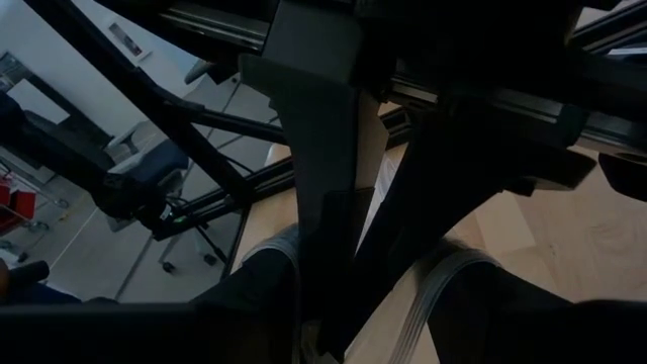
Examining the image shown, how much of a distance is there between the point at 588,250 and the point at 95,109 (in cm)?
505.4

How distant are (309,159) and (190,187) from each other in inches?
91.73

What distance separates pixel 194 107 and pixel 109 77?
119mm

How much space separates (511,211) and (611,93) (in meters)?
0.318

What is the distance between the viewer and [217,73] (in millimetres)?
864

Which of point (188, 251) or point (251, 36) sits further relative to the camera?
point (188, 251)

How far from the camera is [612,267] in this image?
0.871ft

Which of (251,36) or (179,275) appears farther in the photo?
(179,275)

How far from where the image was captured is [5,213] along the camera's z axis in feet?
10.813

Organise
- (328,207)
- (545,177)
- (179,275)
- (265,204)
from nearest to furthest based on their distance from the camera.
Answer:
(545,177) → (328,207) → (265,204) → (179,275)

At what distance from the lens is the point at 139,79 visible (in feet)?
1.568

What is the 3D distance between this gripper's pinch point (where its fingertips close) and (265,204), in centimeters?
51.8

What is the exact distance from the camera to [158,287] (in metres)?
1.928

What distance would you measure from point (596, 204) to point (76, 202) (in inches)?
206.17

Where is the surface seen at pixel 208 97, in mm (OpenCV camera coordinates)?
(-1387, -1005, 3848)

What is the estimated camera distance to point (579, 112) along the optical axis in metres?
0.064

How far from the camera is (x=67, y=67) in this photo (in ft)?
12.469

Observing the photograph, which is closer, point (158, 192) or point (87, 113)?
point (158, 192)

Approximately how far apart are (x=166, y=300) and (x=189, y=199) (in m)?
1.329

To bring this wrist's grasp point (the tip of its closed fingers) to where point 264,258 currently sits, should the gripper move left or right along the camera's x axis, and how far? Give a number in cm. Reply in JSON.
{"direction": "left", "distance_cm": 2.5}

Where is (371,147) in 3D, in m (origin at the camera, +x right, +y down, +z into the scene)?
(0.012, -0.009, 0.085)

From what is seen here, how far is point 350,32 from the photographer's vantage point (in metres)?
0.066

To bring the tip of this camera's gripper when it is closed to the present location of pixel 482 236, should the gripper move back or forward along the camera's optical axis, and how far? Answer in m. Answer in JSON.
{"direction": "forward", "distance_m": 0.234}

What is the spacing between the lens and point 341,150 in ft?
0.245

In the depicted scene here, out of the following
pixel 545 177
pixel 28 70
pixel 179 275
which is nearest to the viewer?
pixel 545 177

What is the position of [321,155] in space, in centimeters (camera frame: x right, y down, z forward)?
(-0.1, -0.7, 7.8)

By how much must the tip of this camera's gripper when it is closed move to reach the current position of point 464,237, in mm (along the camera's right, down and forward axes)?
(137, 39, 243)
